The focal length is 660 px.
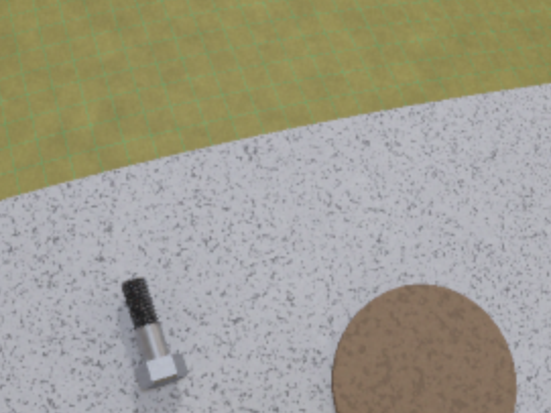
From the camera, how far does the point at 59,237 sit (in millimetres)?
294

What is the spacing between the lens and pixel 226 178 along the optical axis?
1.048ft

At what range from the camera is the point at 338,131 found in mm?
341

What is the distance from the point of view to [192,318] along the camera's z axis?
0.952 ft

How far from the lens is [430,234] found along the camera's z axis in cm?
32.8

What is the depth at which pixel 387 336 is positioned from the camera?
29.9cm

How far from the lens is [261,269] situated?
12.00 inches

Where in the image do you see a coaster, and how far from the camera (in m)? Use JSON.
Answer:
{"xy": [423, 385], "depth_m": 0.294}

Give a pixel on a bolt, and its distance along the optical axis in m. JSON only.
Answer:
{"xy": [151, 338], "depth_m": 0.269}
